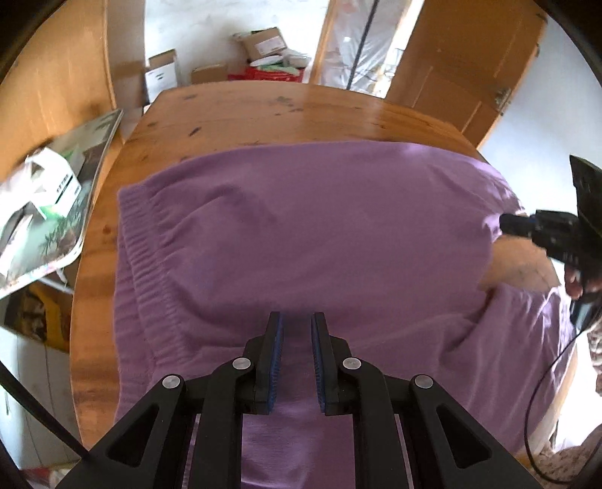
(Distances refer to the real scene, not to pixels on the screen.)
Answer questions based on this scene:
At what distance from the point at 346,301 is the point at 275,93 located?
36.5 centimetres

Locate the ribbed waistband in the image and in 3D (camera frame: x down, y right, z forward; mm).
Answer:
(139, 241), at (-12, -115, 137)

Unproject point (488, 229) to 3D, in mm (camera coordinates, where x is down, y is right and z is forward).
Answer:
(-35, 233, 215)

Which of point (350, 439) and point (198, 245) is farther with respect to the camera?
point (198, 245)

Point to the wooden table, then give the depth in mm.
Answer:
[263,113], 270 mm

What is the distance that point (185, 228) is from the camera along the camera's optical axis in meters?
0.15

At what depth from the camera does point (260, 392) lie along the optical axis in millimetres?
65

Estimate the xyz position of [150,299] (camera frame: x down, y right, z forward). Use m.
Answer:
(0.025, -0.091, 0.118)

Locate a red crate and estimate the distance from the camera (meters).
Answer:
[271,76], 0.818 meters

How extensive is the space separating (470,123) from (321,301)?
1.46 metres

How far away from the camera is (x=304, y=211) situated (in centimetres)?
17.4

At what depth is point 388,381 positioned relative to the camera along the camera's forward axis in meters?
0.07

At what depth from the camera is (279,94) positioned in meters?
0.32

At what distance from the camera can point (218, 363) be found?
0.360ft

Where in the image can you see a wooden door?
(452, 56)

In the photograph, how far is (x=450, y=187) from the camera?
25.1 centimetres

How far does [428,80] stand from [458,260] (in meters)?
1.69

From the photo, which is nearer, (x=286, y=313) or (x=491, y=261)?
(x=286, y=313)

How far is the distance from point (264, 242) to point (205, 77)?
1.05 meters

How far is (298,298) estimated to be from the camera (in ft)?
0.45

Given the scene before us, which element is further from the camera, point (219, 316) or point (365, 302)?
point (365, 302)
